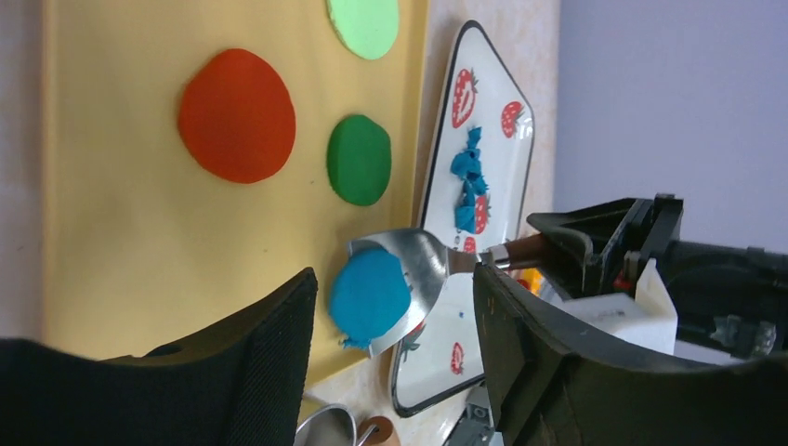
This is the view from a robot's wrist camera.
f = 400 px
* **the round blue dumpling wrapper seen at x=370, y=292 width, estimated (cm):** 5.6
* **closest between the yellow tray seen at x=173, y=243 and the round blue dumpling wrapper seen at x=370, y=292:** yellow tray
